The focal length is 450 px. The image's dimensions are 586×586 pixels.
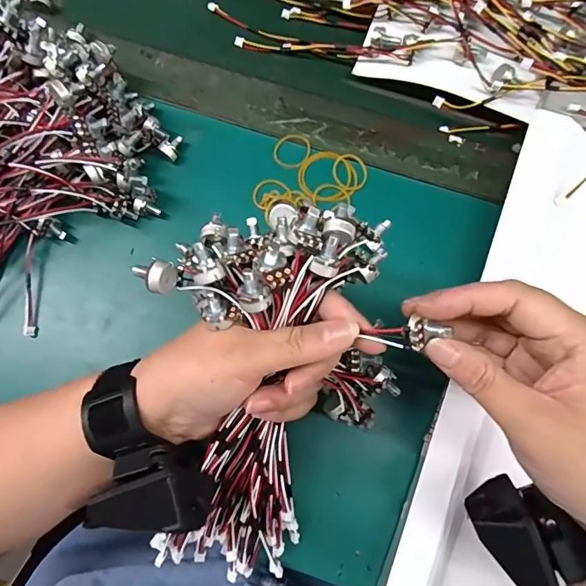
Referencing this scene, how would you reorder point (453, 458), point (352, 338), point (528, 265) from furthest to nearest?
point (528, 265), point (453, 458), point (352, 338)

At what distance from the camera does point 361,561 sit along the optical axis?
0.305 m

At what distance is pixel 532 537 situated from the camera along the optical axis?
214 mm

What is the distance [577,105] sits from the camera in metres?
0.338

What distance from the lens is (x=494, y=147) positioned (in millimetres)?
372

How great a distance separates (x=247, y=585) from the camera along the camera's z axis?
310 mm

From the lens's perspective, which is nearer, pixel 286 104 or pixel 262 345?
pixel 262 345

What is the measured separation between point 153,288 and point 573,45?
38.3 cm

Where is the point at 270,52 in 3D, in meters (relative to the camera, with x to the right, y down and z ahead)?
(-0.020, -0.215, 0.397)

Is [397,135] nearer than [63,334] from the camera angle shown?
No

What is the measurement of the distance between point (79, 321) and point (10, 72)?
17.9 cm

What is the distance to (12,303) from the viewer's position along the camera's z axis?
349mm

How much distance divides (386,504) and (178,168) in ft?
0.986

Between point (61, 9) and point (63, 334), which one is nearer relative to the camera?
point (63, 334)

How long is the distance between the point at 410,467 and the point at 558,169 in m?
0.245

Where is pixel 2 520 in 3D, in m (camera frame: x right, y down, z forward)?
(-0.165, 0.129, 0.253)

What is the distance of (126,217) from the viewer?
0.347 metres

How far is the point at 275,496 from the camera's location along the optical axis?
0.930 ft

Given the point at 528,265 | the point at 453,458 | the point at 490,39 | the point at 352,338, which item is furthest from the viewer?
the point at 490,39

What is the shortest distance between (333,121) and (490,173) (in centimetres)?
13.7

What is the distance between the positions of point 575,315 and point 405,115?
0.800 feet

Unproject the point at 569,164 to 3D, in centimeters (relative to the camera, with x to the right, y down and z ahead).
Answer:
(20.7, -9.6, 33.5)

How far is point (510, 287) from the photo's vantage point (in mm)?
206
